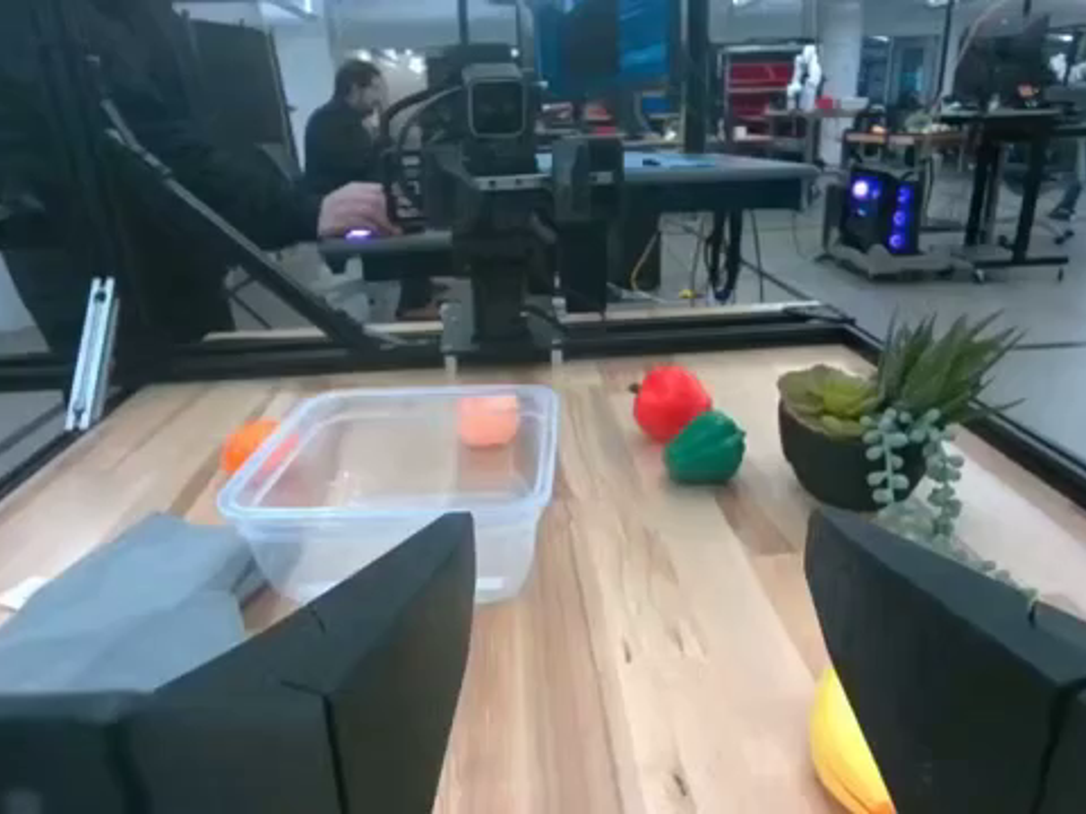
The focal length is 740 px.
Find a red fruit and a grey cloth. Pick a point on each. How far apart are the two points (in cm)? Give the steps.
Red fruit: pixel (673, 399), depth ~ 55.1 cm
Grey cloth: pixel (134, 618), depth ~ 32.8 cm
Gap in the image plane ~ 29.0 cm
Depth gap = 55.1 - 32.8 = 22.3 cm
Straight-line distance = sqrt(gap in the image plane**2 + depth gap**2) = sqrt(29.0**2 + 22.3**2) = 36.6 cm
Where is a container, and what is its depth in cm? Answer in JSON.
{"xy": [367, 466], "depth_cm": 51.9}
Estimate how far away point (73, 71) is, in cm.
61.9
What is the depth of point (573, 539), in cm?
45.0
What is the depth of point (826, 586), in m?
0.099
